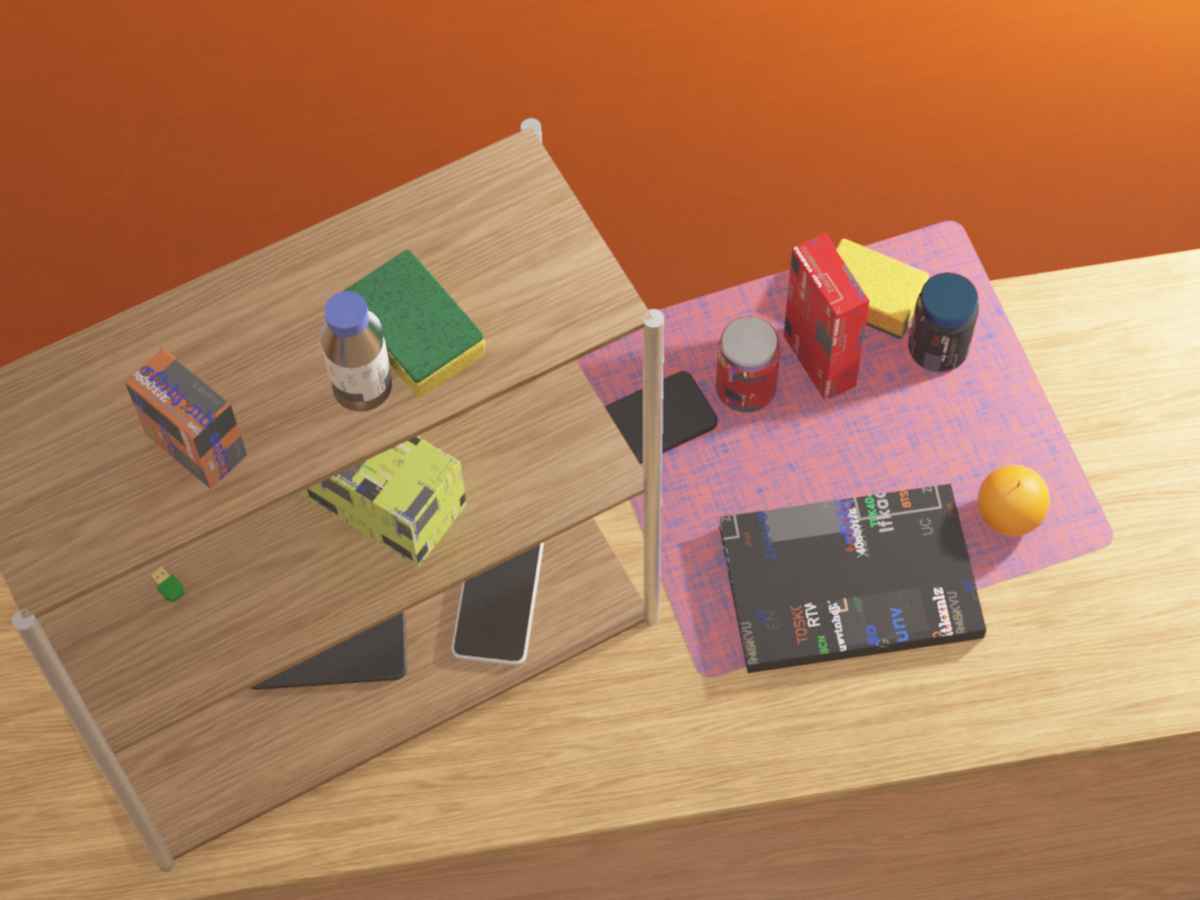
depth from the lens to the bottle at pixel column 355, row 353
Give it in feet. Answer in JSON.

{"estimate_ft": 5.5}

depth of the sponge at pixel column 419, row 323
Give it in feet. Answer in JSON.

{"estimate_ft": 5.8}

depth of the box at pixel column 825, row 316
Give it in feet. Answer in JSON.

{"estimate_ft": 7.5}

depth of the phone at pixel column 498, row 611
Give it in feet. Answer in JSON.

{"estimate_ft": 7.5}

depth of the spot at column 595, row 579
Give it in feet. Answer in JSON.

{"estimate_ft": 7.6}

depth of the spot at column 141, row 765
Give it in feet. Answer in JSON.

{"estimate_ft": 7.3}

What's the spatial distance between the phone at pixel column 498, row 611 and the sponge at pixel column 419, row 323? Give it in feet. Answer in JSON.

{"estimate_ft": 1.9}

